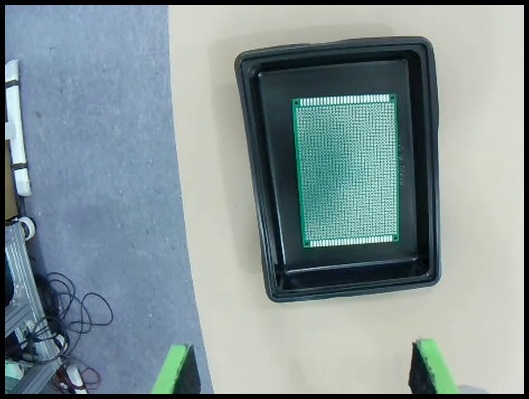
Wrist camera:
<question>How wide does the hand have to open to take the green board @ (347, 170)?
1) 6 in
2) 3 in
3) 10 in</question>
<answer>2</answer>
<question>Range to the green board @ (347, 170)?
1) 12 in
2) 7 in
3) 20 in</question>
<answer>1</answer>
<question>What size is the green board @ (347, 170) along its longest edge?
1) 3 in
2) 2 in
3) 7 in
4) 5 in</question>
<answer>4</answer>
